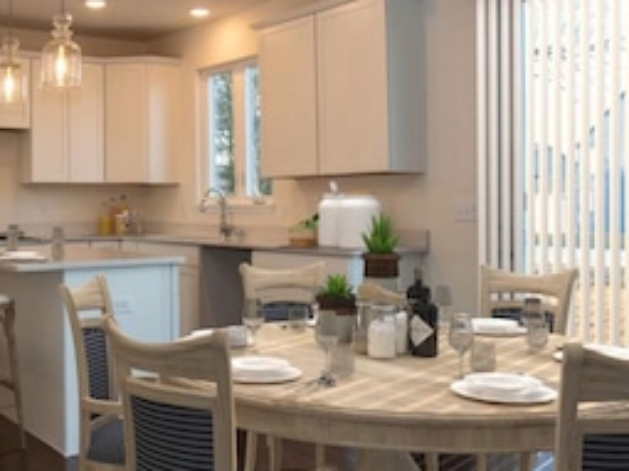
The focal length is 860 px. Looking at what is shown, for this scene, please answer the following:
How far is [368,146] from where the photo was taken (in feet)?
17.3

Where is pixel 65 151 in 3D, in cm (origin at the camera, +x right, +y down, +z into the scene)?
(-208, -70, 692)

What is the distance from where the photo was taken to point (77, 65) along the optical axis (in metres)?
4.17

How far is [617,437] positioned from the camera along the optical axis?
1.73 metres

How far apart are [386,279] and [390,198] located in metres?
0.70

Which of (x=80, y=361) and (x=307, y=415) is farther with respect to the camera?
(x=80, y=361)

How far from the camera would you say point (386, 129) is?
5.18 m

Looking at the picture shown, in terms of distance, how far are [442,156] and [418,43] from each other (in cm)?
70

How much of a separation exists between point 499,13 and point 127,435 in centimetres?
375

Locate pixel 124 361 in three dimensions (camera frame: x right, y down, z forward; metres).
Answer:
(-0.45, 0.30, 1.96)

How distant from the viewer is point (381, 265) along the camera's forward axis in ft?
16.5

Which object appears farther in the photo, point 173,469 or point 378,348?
point 378,348

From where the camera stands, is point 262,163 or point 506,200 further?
point 262,163

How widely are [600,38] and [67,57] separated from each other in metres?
2.63

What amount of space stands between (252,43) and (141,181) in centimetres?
156

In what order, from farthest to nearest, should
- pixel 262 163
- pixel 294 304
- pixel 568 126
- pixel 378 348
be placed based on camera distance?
pixel 262 163, pixel 568 126, pixel 294 304, pixel 378 348

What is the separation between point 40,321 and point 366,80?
7.99 feet

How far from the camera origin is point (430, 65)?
5323 millimetres

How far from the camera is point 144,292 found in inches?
168

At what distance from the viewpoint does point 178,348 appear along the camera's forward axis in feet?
5.96

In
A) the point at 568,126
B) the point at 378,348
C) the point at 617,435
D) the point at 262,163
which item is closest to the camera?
the point at 617,435

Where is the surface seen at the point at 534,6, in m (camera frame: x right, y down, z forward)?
(1.13, -1.22, 4.82)

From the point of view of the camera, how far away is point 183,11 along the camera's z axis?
6.59 meters
